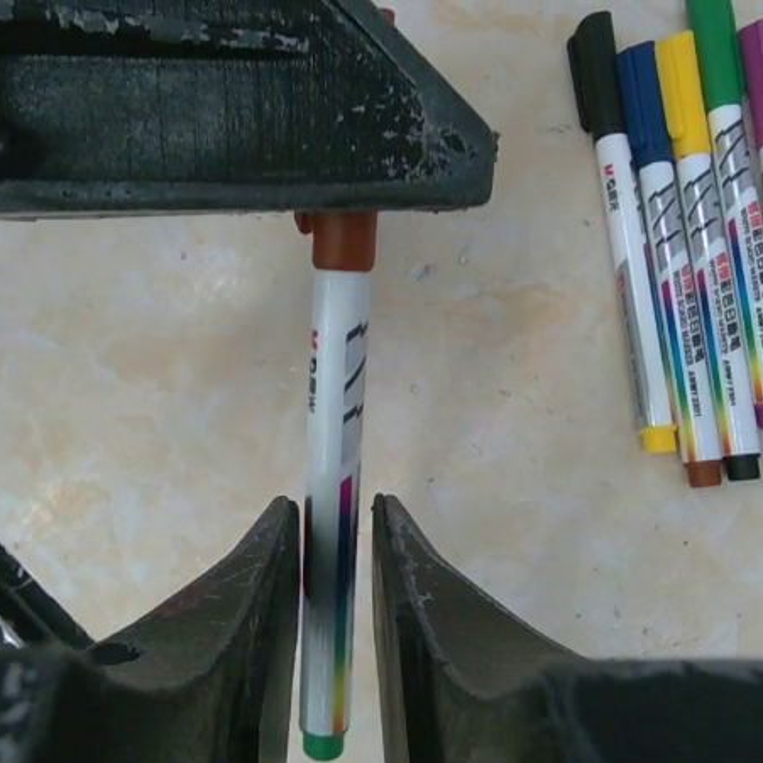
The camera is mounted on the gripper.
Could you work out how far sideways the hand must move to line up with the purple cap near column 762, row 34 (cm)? Maybe 12.6 centimeters to the right.
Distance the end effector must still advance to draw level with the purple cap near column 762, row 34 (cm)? Roughly 14.7 centimeters.
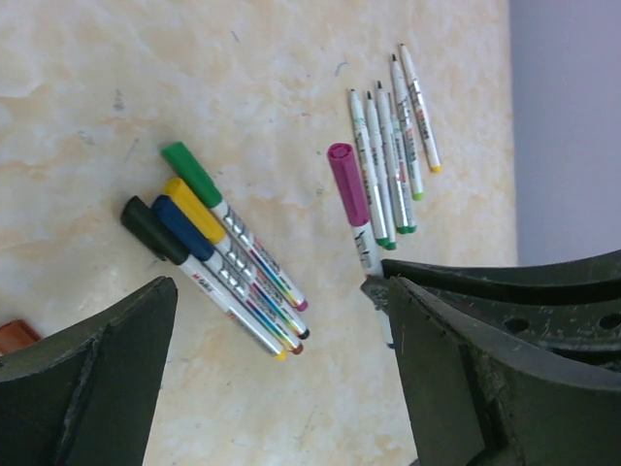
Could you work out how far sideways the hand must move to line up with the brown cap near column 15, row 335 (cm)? Maybe 10.6 centimeters to the left.
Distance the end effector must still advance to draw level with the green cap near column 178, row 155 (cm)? Roughly 8.8 centimeters.
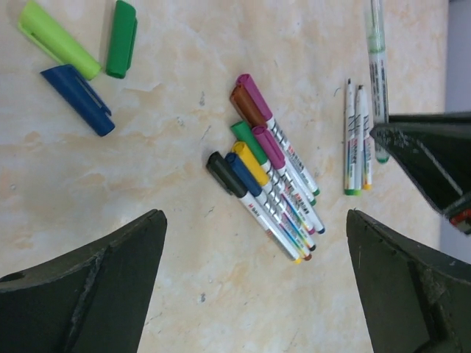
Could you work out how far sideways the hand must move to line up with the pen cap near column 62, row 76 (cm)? Maybe 9.6 centimeters to the left.
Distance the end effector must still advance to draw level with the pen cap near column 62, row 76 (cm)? Roughly 5.7 centimeters.
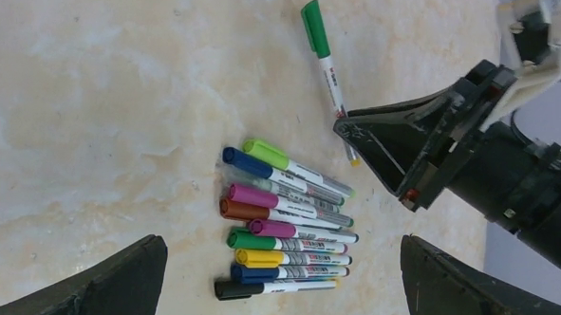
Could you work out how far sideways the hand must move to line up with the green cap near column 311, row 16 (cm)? Maybe 2.4 centimeters to the right.
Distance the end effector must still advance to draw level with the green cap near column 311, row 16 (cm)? Roughly 24.1 centimeters.
